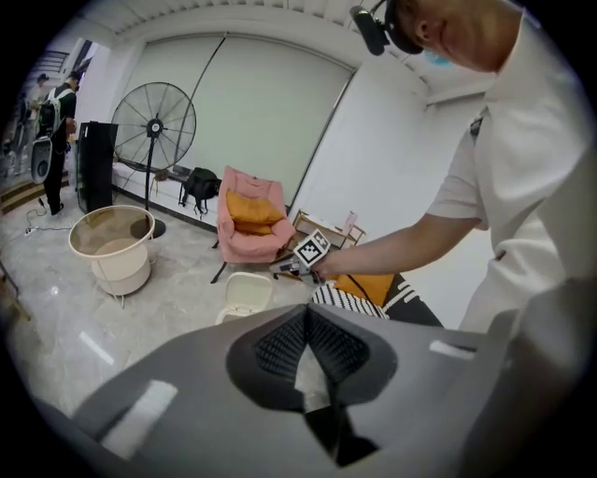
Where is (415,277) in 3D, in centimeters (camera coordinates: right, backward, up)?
(104.1, -102.4, -34.9)

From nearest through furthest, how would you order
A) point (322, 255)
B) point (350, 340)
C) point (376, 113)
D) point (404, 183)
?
point (350, 340) < point (322, 255) < point (376, 113) < point (404, 183)

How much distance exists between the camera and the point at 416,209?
4.030 ft

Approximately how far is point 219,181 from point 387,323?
191.5cm

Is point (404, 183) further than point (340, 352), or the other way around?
point (404, 183)

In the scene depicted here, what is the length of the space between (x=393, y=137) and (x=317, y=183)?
1.103m

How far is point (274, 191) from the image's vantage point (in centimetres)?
149.9

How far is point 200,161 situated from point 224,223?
4.135 feet

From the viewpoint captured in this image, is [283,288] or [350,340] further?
[283,288]

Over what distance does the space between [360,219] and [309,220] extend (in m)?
0.698

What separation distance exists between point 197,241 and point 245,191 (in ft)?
2.606

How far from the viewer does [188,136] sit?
953 mm

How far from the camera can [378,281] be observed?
1094 millimetres

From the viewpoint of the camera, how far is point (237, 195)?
3.879 ft

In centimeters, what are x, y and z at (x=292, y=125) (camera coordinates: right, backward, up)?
(-6.8, -134.9, 129.2)

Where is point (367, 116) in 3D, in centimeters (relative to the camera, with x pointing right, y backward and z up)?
(76.2, -116.0, 135.5)

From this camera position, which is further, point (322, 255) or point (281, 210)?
point (281, 210)

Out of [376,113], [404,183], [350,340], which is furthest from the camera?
[404,183]

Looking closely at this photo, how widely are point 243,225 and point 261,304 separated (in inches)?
28.35

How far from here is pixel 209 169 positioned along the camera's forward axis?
1.488 meters

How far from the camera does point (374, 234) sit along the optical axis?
5.560 feet

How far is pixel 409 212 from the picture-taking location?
4.747ft

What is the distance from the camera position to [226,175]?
116.0 cm
